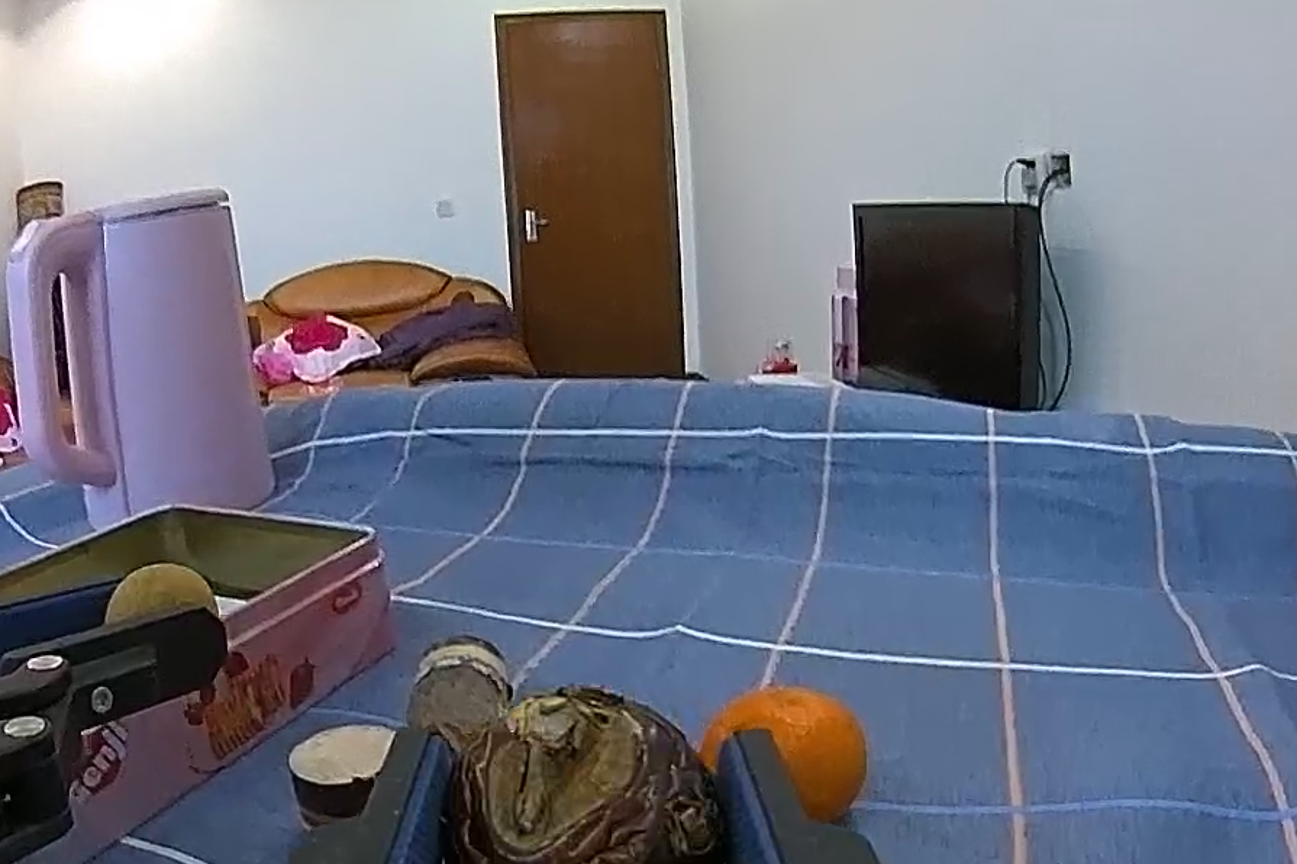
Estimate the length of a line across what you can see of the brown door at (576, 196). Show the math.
Physical size ≈ 89.3 cm
Opposite edges: (505, 201), (678, 190)
Size in pixels = √((678 - 505)² + (201 - 190)²) = 173 px
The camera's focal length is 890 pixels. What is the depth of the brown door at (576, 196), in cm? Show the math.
Depth = focal length · physical size / size in pixels = 890 · 89.3 / 173 = 459.4 cm
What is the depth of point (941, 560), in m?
0.405
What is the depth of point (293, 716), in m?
0.312
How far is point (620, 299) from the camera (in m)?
4.522
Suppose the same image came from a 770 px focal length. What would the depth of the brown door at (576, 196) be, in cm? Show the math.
Depth = focal length · physical size / size in pixels = 770 · 89.3 / 173 = 397.5 cm
